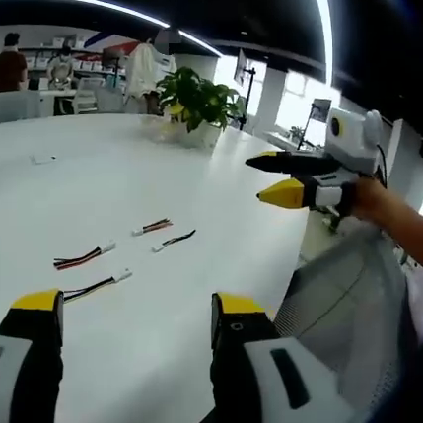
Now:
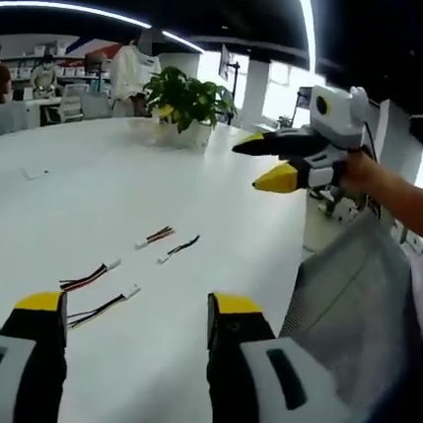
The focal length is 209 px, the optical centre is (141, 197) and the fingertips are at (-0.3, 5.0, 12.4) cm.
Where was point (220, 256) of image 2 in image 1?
[215, 252]
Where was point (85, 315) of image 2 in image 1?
[75, 292]
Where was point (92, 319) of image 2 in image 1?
[81, 297]
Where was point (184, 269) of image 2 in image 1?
[179, 260]
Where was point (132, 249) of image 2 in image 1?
[128, 236]
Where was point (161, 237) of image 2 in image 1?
[158, 227]
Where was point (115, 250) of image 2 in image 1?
[110, 235]
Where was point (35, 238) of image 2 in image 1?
[35, 218]
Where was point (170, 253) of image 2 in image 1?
[164, 244]
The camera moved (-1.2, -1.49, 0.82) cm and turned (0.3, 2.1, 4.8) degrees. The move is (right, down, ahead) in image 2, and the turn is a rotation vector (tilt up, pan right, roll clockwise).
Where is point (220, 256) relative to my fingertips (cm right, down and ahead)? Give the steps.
Same point in image 1: (215, 252)
Lens distortion: too large to triangulate
Depth by eye ≈ 31.3 cm
Right of the camera ≈ 12.9 cm
Down from the camera ≈ 9.7 cm
From the fingertips = (right, down, depth) − fingertips = (12.9, 9.7, 31.3) − (-0.3, 5.0, 12.4) = (13.2, 4.7, 18.9) cm
If I closed now, would that point be between the fingertips? no
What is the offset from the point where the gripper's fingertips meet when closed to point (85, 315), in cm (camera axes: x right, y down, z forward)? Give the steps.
Same point in image 1: (75, 292)
Lens distortion: too large to triangulate
Depth by eye ≈ 20.8 cm
Right of the camera ≈ -6.5 cm
Down from the camera ≈ 13.7 cm
From the fingertips = (right, down, depth) − fingertips = (-6.5, 13.7, 20.8) − (-0.3, 5.0, 12.4) = (-6.2, 8.7, 8.4) cm
If I closed now, would that point be between the fingertips? no
